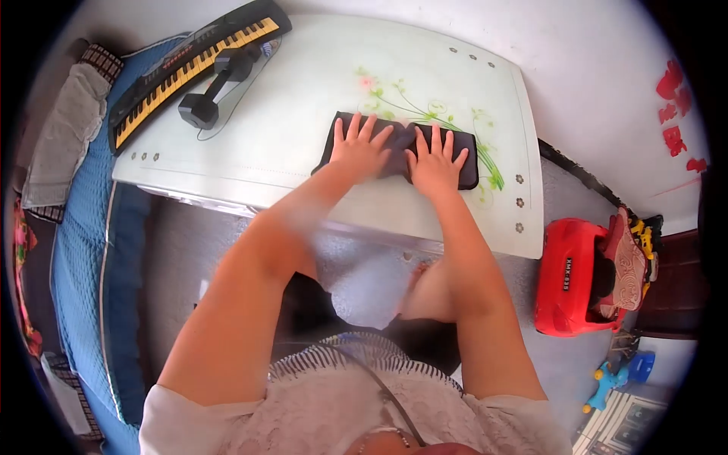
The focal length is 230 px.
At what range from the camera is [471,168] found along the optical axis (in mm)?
469

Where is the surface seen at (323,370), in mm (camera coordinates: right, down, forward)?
(-42, 169, 230)

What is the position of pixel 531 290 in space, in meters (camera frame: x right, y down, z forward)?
(0.843, 0.322, 0.890)

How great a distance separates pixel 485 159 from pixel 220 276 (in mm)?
572

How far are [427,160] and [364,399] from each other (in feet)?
1.364

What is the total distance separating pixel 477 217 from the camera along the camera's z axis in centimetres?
46.7

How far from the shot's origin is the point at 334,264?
0.898 metres

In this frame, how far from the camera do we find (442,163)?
437mm

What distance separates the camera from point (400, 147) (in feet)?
1.512

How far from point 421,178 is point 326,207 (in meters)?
0.193

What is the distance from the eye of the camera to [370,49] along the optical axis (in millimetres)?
532

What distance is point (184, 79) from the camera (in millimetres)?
444

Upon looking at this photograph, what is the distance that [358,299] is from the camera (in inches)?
35.18

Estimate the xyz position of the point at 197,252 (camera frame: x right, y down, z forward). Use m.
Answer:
(-0.775, 0.129, 0.908)

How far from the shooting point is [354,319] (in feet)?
2.880
